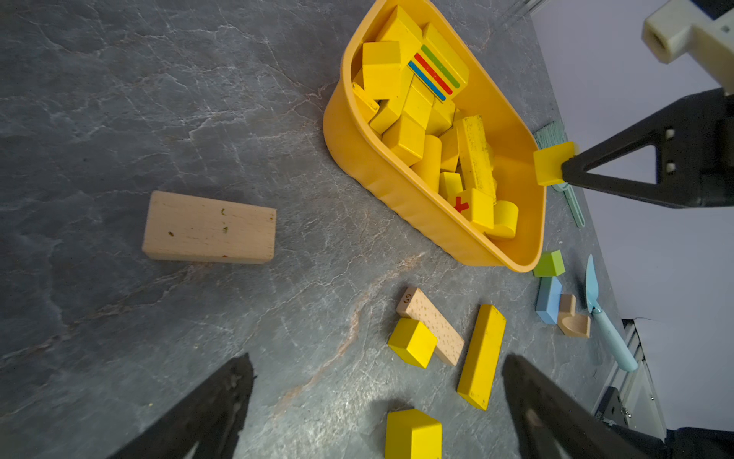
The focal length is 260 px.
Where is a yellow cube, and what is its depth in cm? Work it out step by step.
Location: (414, 438)
Edge pixels: (386, 433), (442, 433)
Size in pixels = 442 - 386 = 56 px
Real size ~ 4.1 cm
Depth = focal length * real size / size in pixels = 260 * 4.1 / 56 = 19.0 cm
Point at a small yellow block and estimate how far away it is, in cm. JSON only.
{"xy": [483, 354], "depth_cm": 25.6}
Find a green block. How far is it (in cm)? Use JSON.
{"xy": [549, 268], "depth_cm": 34.9}
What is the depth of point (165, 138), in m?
0.16
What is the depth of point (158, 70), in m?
0.16
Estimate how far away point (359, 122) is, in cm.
15.7
